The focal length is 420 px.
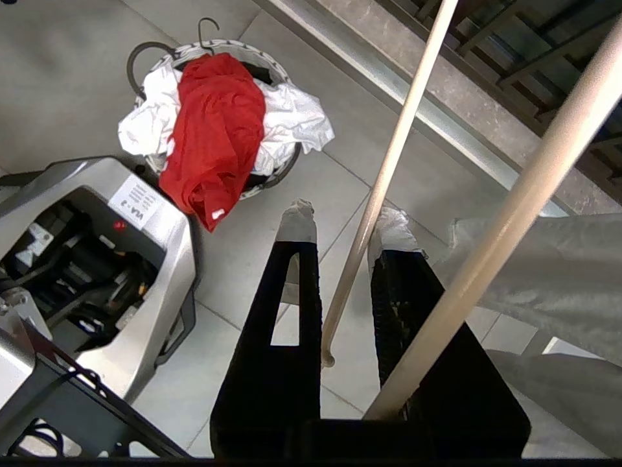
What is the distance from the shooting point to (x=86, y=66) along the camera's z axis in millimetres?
1277

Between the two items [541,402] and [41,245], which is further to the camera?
[41,245]

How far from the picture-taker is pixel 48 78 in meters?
1.27

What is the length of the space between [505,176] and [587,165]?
23.9 centimetres

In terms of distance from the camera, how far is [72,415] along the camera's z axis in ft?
1.34

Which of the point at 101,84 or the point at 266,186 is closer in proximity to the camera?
the point at 266,186

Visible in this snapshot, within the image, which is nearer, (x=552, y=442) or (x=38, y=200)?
(x=552, y=442)

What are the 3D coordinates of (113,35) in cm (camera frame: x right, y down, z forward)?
(-59.8, -59.9, 127.6)

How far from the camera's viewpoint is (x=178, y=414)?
140.2 cm

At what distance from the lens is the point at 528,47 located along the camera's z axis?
37.22 inches

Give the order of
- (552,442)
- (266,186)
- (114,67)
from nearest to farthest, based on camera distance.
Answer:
(552,442) → (266,186) → (114,67)

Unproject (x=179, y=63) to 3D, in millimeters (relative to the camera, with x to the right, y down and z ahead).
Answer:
(-314, -404, 1007)

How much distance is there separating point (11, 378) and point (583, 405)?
552mm

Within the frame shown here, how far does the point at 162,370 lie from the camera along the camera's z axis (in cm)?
137.8

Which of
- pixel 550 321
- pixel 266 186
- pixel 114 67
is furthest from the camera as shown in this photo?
pixel 114 67

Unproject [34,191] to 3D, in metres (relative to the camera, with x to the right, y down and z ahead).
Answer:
(-0.702, -0.108, 1.063)

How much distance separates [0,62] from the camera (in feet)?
4.12

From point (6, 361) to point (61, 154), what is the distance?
1.08m

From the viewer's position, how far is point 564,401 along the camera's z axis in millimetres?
439

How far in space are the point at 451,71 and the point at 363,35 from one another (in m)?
0.25

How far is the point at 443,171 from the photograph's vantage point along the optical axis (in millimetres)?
1433

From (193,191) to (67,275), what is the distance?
42.8 cm

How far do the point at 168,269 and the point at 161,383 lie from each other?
1.690 feet
